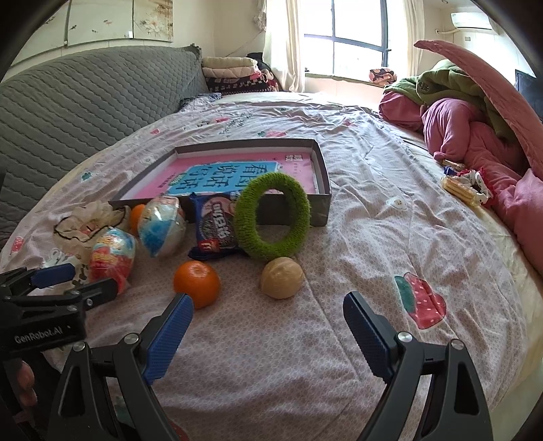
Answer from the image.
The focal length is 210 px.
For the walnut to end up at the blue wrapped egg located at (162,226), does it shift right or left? left
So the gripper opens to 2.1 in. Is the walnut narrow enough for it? Yes
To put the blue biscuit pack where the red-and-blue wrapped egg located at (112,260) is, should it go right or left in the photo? left
